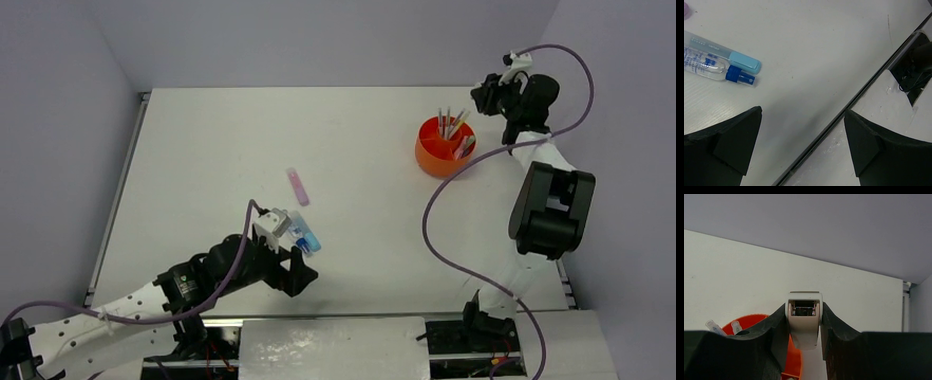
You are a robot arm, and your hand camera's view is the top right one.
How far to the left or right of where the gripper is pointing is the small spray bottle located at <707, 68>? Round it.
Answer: Close to 13 centimeters to the left.
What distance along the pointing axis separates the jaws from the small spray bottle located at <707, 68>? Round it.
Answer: 7 centimeters forward.
